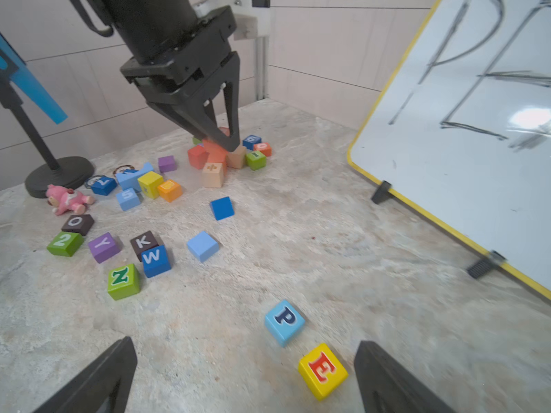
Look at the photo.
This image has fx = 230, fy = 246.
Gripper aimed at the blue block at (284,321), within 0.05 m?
Nope.

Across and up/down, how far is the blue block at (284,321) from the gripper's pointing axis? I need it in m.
It's 0.039 m to the right and 0.096 m down in the gripper's frame.

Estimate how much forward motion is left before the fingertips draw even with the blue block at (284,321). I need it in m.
Still 0.098 m.

